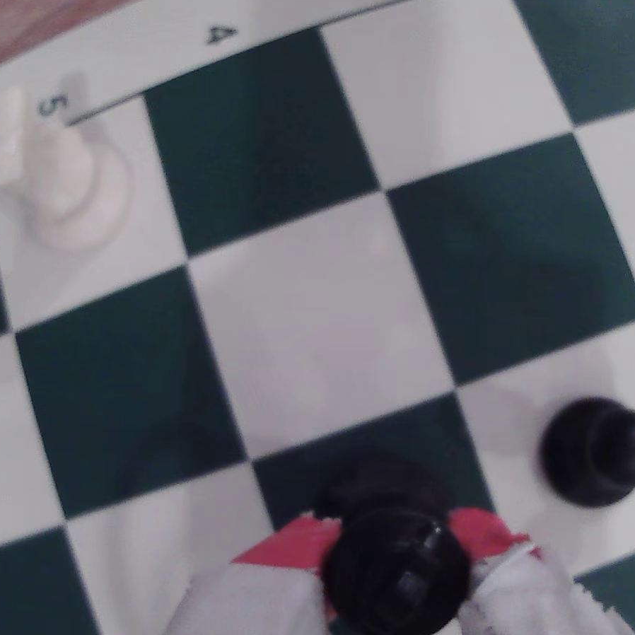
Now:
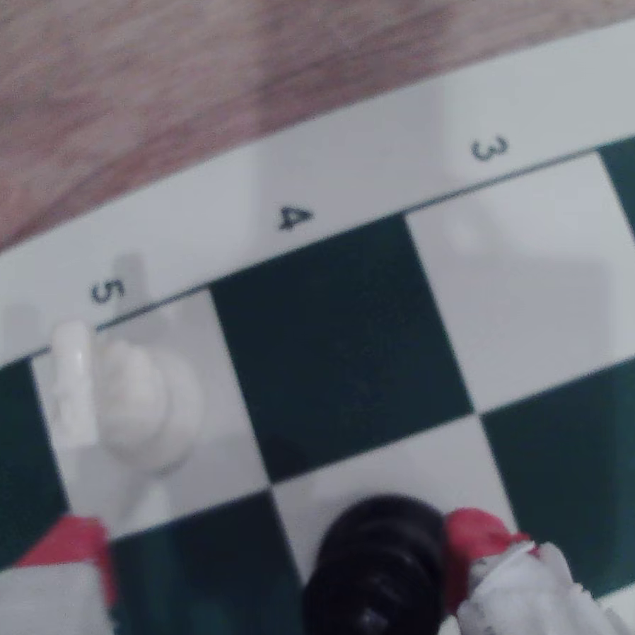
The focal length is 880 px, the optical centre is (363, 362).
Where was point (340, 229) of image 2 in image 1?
[262, 41]
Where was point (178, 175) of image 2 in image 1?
[122, 8]
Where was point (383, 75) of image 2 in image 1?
out of view
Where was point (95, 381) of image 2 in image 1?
[26, 135]
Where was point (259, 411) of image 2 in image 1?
[180, 196]
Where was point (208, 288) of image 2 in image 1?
[142, 95]
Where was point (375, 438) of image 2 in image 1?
[286, 215]
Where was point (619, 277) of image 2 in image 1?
[519, 76]
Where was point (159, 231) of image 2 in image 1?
[102, 53]
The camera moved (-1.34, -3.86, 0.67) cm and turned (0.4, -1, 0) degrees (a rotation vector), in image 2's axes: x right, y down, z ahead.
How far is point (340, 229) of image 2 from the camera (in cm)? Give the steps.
Same point in image 1: (262, 41)
Lens distortion: too large to triangulate
Depth ~ 15.6 cm
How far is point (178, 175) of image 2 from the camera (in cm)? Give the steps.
Same point in image 1: (122, 8)
Lens distortion: too large to triangulate
Depth ~ 16.0 cm
